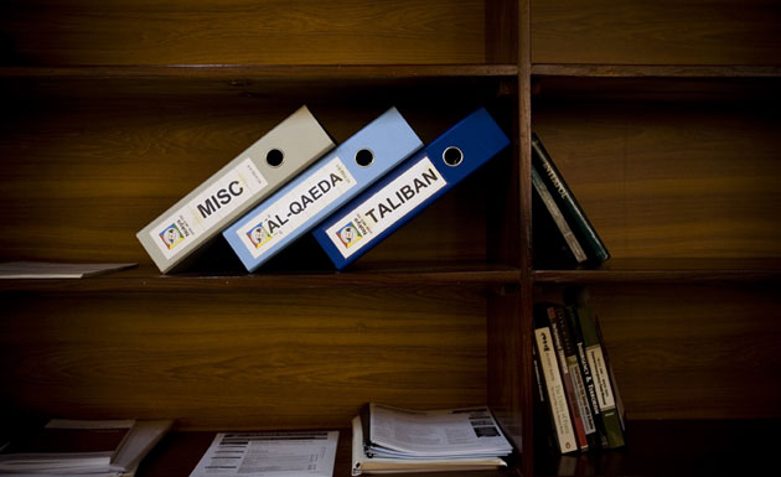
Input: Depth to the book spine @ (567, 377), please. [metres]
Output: 1.345 m
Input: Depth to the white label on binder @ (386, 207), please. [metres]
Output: 1.276 m
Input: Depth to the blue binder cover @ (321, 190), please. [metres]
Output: 1.270 m
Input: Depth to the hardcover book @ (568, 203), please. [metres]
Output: 1.314 m
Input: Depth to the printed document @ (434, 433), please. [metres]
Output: 1.386 m
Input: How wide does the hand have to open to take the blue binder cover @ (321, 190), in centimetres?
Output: 7.0 cm
